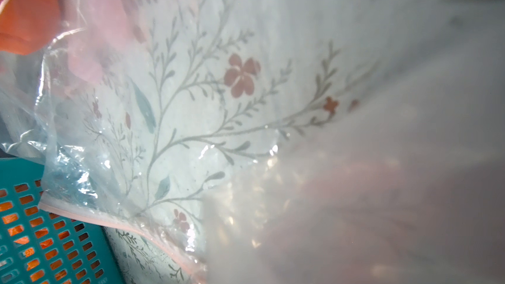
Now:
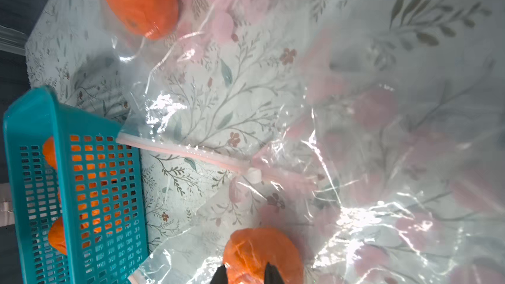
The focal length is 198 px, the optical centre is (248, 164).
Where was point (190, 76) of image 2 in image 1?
[104, 107]
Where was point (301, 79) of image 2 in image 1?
[278, 135]
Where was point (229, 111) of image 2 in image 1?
[164, 175]
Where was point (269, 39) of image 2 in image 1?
[197, 33]
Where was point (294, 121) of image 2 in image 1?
[273, 224]
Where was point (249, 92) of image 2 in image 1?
[185, 147]
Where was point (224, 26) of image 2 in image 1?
[118, 11]
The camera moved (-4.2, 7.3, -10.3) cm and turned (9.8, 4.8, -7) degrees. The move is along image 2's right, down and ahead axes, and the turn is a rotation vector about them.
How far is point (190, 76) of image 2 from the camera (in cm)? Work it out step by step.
In image 1: (104, 107)
Lens distortion: small, but non-square pixels can throw off triangulation
Depth by eye: about 24.3 cm
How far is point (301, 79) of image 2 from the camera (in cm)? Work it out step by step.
In image 1: (278, 135)
Lens distortion: small, but non-square pixels can throw off triangulation
Depth by eye: about 17.2 cm
